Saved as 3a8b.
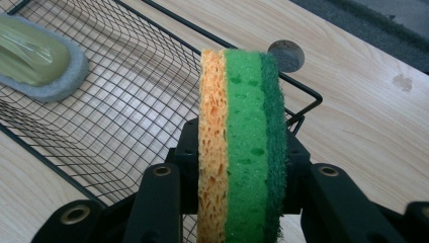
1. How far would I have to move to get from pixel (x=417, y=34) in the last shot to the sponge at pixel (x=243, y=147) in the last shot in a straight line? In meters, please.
approx. 1.491 meters
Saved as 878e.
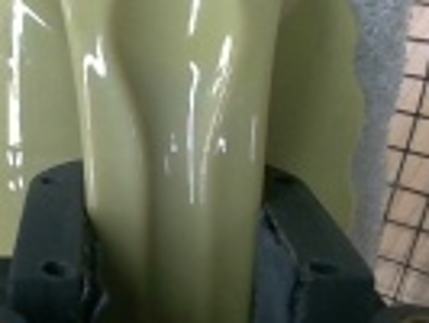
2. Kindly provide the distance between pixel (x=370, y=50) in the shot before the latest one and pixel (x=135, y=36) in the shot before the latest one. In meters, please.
approx. 0.318 meters
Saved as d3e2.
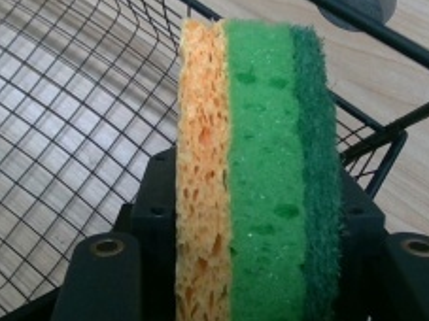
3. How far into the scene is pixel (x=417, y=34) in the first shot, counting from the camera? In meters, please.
approx. 1.084 meters
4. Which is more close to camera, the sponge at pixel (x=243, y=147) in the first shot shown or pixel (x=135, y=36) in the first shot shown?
the sponge at pixel (x=243, y=147) in the first shot shown
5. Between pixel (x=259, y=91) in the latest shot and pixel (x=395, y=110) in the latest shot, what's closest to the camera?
pixel (x=259, y=91) in the latest shot
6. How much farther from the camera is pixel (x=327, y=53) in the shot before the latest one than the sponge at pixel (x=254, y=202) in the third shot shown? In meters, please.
0.039 meters
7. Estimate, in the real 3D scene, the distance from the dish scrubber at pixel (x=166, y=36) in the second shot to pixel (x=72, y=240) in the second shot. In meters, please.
approx. 0.027 meters
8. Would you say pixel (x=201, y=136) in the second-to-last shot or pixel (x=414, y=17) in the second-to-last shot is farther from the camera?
pixel (x=414, y=17) in the second-to-last shot
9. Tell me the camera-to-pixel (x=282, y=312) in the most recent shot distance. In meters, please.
approx. 0.065 meters
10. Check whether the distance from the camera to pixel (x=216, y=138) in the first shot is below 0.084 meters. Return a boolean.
true
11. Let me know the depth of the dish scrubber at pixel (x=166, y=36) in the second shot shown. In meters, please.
approx. 0.086 meters
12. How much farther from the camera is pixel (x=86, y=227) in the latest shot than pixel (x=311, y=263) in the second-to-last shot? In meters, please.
0.117 meters
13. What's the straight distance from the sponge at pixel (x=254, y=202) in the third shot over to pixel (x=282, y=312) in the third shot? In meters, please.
approx. 0.018 meters
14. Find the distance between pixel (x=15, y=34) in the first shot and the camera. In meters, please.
approx. 0.229 meters
